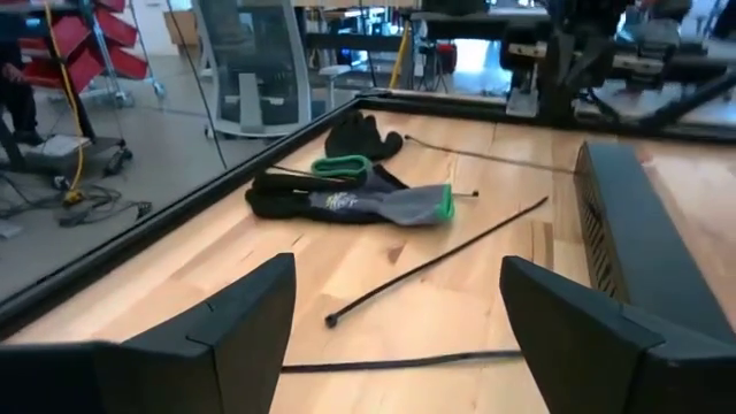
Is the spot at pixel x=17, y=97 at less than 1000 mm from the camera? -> Nope.
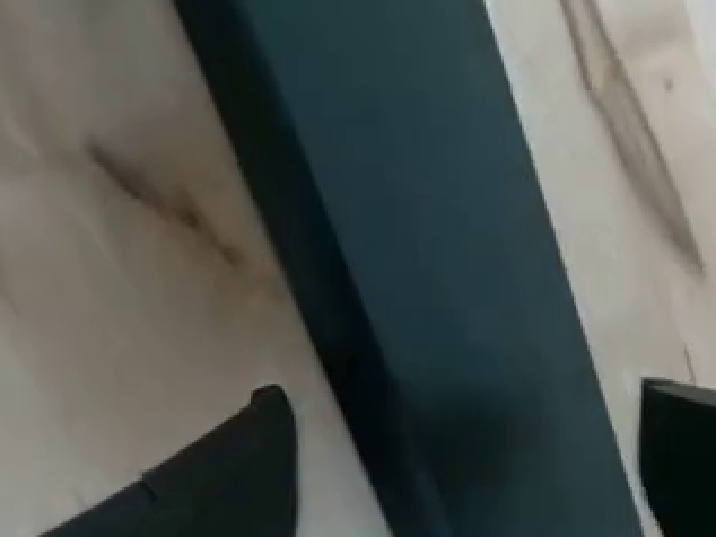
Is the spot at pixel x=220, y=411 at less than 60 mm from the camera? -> Nope.
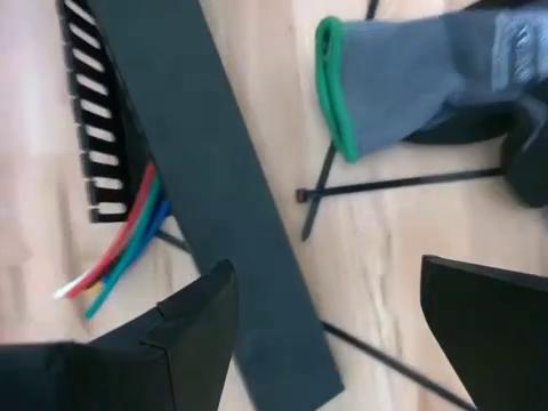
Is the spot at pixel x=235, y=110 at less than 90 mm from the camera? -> Nope.
